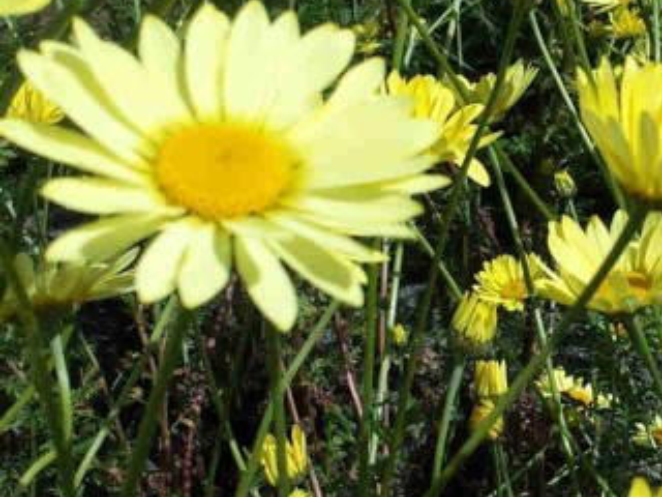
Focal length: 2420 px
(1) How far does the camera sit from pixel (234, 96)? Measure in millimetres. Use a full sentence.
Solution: Seen from the camera, pixel (234, 96) lies at a depth of 322 millimetres.
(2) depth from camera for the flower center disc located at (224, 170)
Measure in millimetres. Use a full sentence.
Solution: Looking through the camera, the flower center disc located at (224, 170) is about 307 millimetres away.
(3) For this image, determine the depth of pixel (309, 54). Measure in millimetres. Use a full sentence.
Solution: Along the camera's viewing axis, pixel (309, 54) is 328 millimetres out.
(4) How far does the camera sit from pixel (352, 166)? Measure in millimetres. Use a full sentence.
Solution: The estimated depth of pixel (352, 166) from the camera is 313 millimetres.
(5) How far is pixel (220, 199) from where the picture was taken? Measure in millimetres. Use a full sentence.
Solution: Pixel (220, 199) lies at roughly 305 millimetres from the camera.
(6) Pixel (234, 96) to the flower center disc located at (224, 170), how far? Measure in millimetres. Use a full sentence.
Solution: Pixel (234, 96) and the flower center disc located at (224, 170) are 18 millimetres apart.
